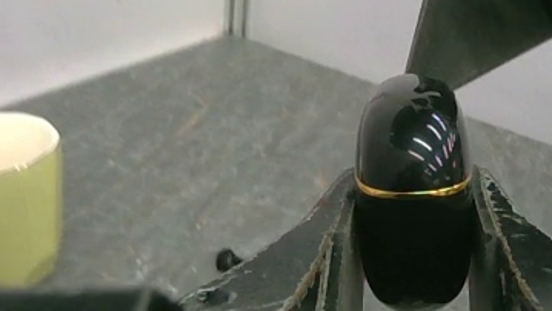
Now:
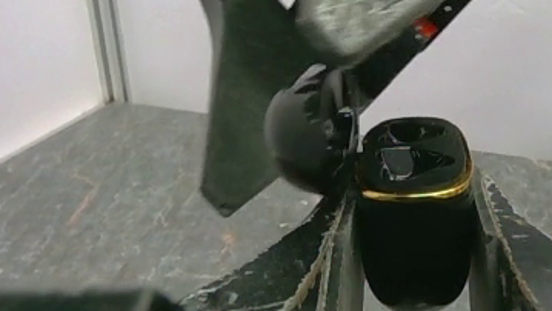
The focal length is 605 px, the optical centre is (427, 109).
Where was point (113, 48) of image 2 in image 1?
out of view
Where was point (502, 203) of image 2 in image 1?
on the gripper
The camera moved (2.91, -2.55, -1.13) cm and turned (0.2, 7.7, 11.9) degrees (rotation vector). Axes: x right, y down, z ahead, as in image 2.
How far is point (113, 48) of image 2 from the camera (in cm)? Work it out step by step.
Match in image 1: out of view, so can't triangulate
Estimated depth ≈ 91.1 cm
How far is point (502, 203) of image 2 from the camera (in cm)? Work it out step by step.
Match in image 1: it moves with the camera, so can't triangulate
Estimated depth ≈ 12.3 cm
